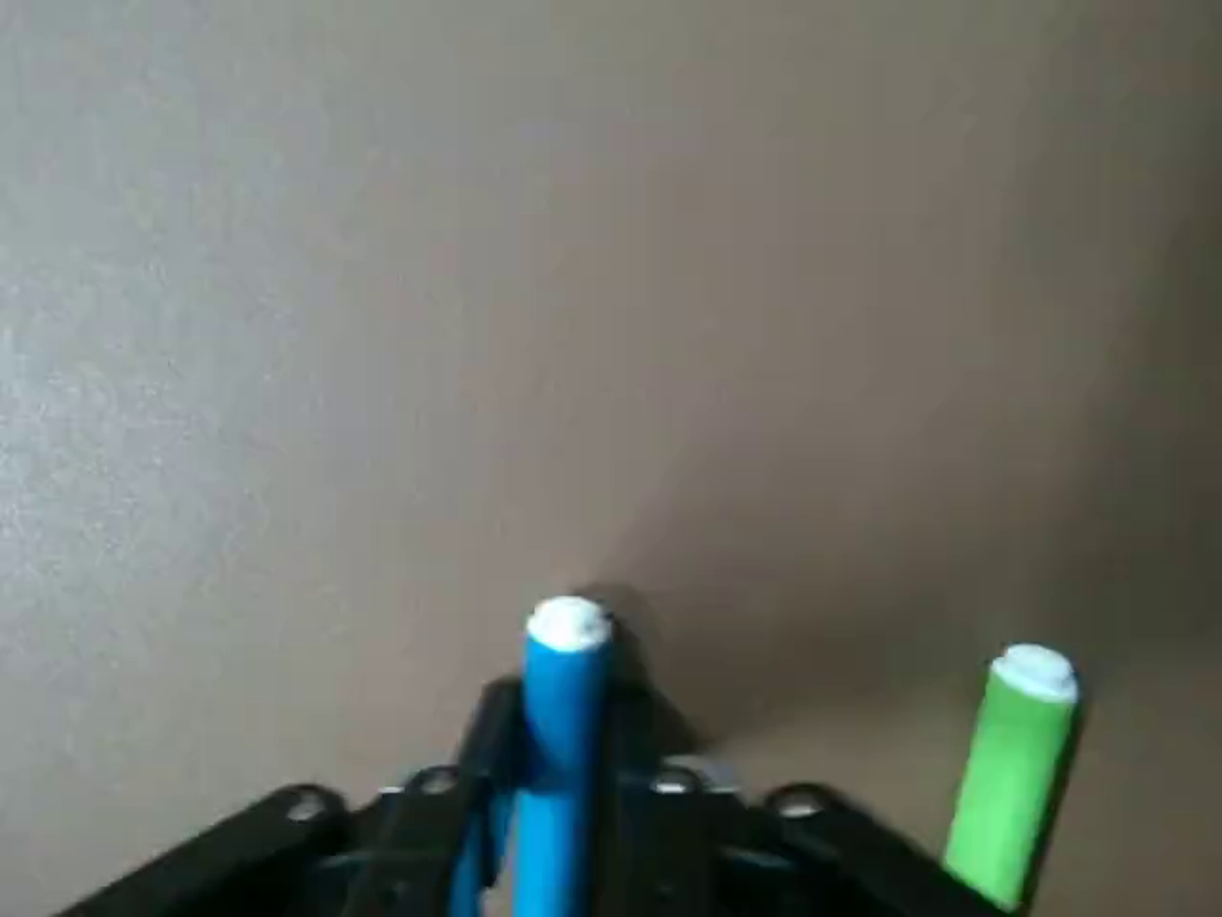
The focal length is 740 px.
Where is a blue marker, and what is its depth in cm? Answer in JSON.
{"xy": [566, 629], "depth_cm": 13.5}
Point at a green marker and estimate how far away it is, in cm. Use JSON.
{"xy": [1024, 721], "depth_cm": 14.2}
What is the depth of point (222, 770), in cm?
16.1
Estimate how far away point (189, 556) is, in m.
0.149
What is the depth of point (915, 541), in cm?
14.4
